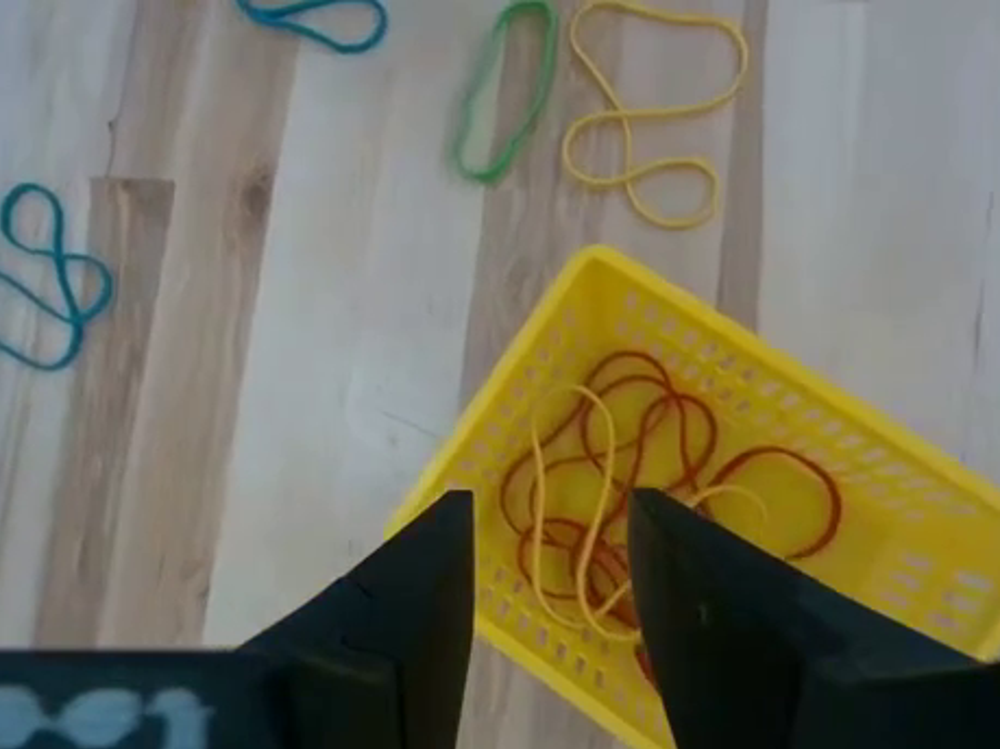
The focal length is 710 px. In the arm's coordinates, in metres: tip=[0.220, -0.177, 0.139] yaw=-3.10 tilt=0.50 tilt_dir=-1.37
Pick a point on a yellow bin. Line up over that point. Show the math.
Yellow bin: at (946, 554)
Spot straight below the gripper: (558, 509)
Offset right in the picture ≈ 0.120 m
Offset up in the picture ≈ -0.013 m
Picture right, in the arm's axes = (cos(yaw), sin(yaw)) = (cos(-3.10), sin(-3.10)) = (-0.999, -0.042)
Picture up, in the arm's axes = (-sin(yaw), cos(yaw)) = (0.042, -0.999)
Move = offset right × picture right + offset up × picture up = 0.120 × (-0.999, -0.042) + (-0.013) × (0.042, -0.999) = (-0.120, 0.008) m
Goal = tip + move = (0.220, -0.177) + (-0.120, 0.008) = (0.100, -0.169) m
Distance to move = √((-0.120)² + 0.008²) = 0.120 m
Lined up to begin with (within 0.02 m)? 0.120 ≥ 0.02, so no
